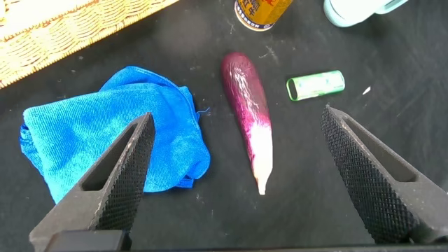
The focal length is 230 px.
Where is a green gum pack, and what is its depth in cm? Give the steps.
Position in the image: (316, 85)
Opposite edges: (313, 74), (317, 96)
Size in the image = sqrt((317 - 313)^2 + (96 - 74)^2) = 22 px
Real size: about 3.1 cm
Distance = focal length * real size / size in the image = 230 * 3.1 / 22 = 32.4 cm
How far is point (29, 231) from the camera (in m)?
0.210
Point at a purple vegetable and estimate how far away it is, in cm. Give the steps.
Position in the image: (249, 115)
Opposite edges: (232, 53), (271, 172)
Size in the image = sqrt((271 - 232)^2 + (172 - 53)^2) = 125 px
Real size: about 14.9 cm
Distance = focal length * real size / size in the image = 230 * 14.9 / 125 = 27.4 cm
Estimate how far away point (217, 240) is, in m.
0.252
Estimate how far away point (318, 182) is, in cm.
30.1
